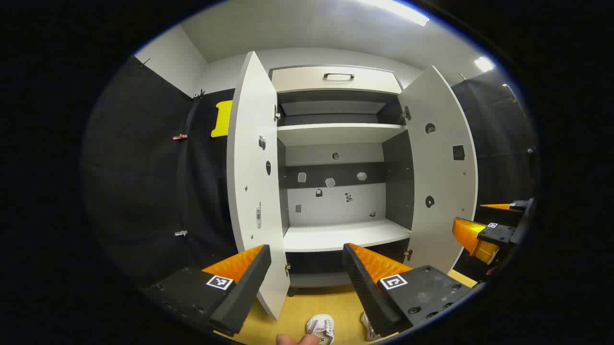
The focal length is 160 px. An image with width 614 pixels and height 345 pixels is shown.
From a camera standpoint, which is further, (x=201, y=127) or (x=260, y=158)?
(x=201, y=127)

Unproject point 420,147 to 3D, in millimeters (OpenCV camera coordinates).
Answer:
(365, -96, 386)

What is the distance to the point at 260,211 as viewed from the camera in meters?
0.30

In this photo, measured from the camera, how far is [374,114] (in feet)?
2.28

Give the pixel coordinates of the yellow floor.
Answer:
(307, 306)

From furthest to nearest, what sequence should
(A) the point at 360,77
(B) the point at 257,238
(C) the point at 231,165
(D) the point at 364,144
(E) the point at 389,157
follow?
(D) the point at 364,144
(E) the point at 389,157
(A) the point at 360,77
(B) the point at 257,238
(C) the point at 231,165

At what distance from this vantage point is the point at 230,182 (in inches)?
8.07

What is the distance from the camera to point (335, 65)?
46.2 centimetres

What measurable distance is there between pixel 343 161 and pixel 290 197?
1.064 ft

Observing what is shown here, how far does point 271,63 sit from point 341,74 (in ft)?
2.86

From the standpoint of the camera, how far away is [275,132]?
457 millimetres

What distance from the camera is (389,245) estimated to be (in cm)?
57.2

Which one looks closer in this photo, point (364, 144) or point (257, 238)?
point (257, 238)

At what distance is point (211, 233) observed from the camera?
83.3cm

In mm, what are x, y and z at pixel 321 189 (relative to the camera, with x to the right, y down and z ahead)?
(73, 81, 731)

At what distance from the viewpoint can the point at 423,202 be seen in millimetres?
379

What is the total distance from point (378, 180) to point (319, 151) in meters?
0.35

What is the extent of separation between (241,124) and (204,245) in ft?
3.55
